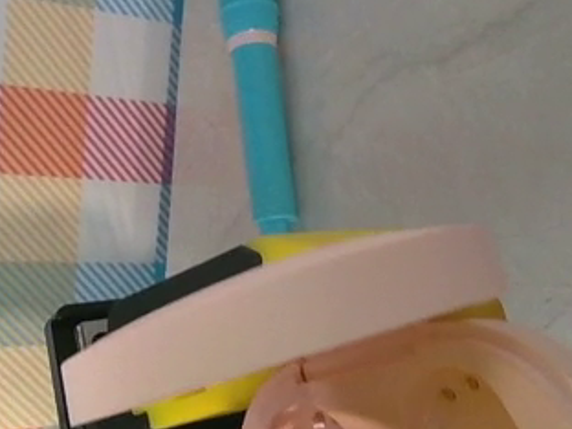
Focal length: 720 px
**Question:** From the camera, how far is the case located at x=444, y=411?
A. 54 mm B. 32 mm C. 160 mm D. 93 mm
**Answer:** D

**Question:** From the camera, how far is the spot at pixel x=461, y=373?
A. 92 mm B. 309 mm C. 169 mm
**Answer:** A

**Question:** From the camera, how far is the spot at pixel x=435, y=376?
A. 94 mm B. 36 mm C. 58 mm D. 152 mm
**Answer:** A

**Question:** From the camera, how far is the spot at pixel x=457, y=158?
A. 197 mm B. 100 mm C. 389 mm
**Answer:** C

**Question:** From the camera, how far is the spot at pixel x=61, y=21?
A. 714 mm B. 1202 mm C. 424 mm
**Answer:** A

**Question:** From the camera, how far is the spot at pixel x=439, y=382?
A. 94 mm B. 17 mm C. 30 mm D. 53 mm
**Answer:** A

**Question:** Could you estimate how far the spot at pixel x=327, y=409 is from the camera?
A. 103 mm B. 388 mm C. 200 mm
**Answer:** A

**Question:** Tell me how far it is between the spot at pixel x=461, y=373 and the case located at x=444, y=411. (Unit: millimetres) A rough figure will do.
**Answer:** 6 mm.

